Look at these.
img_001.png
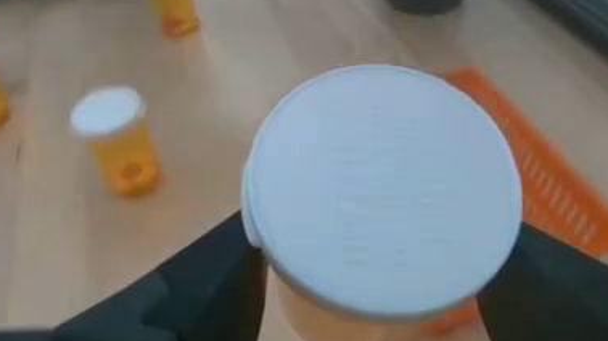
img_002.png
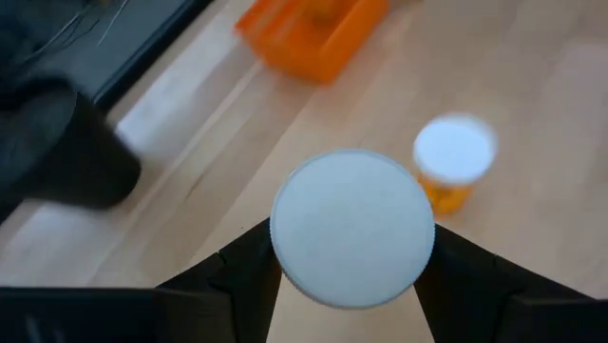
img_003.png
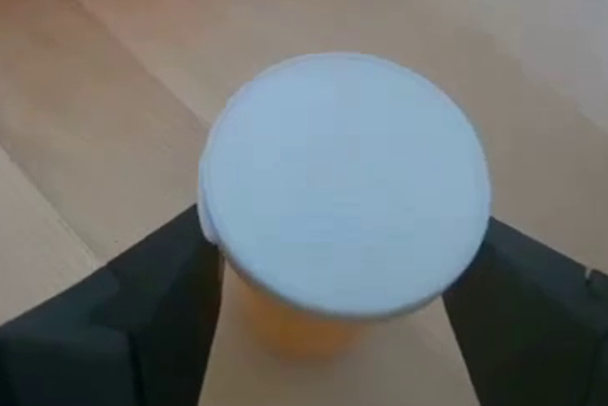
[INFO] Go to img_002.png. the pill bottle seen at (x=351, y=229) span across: 5 cm
